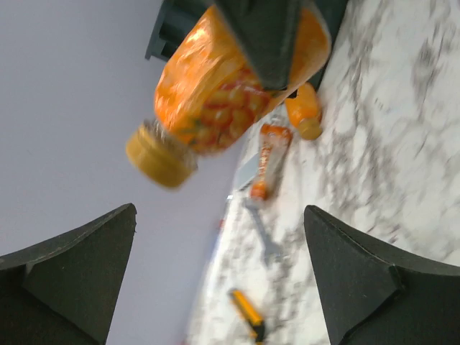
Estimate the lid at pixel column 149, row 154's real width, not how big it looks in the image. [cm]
2.1 centimetres
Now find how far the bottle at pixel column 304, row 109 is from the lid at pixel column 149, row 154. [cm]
44.0 centimetres
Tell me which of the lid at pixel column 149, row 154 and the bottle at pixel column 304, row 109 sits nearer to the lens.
the lid
